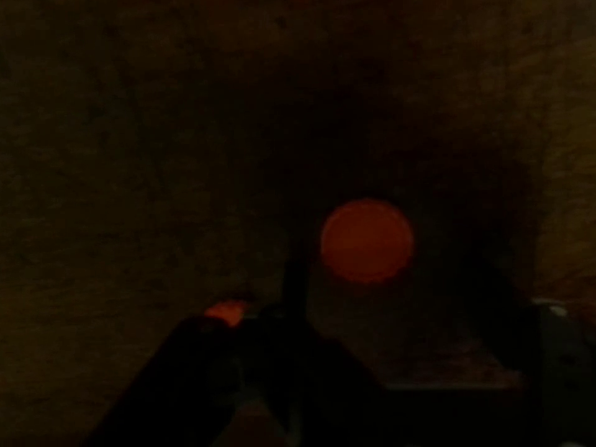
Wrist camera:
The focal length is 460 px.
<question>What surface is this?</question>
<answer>A dim, brown, wood-like surface</answer>
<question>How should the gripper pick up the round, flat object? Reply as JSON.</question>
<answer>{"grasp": "close the jaws on opposite sides of the rim", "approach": "from above, low to the surface", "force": "gentle"}</answer>
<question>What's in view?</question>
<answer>A reddish-orange disc, a small bright orange patch and dark gripper parts are in view.</answer>
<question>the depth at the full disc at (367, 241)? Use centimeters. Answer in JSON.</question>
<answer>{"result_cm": 15.3}</answer>
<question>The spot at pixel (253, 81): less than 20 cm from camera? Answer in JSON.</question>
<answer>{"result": true}</answer>
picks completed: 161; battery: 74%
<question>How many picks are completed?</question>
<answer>161 picks have been completed.</answer>
